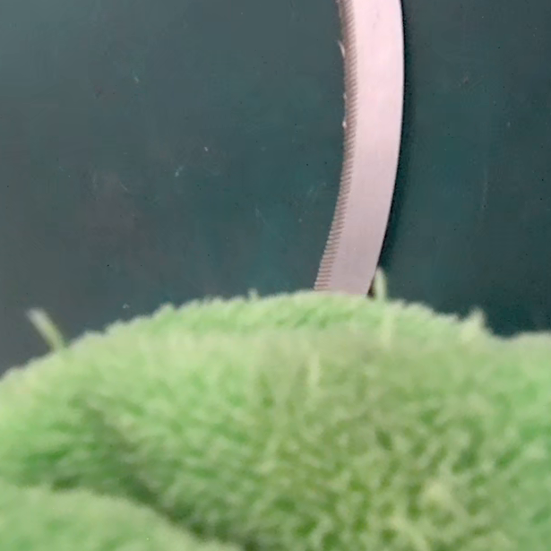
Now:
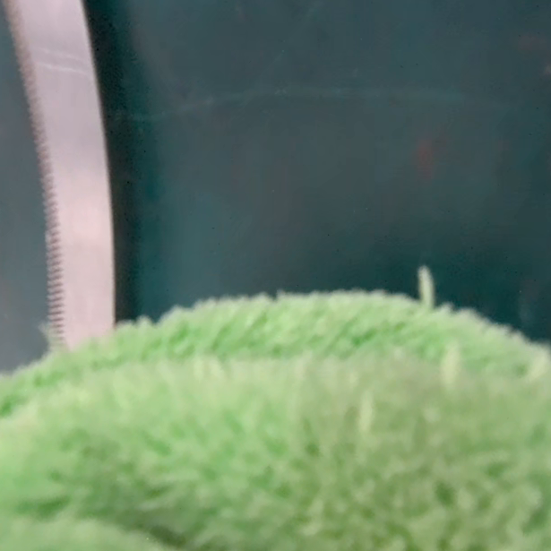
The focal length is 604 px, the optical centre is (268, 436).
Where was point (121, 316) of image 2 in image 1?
hidden
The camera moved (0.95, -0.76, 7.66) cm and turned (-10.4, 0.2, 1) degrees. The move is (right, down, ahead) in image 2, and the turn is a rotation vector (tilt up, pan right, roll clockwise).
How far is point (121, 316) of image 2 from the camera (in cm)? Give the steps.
Same point in image 1: hidden, so can't triangulate
Estimated depth ~ 12.0 cm
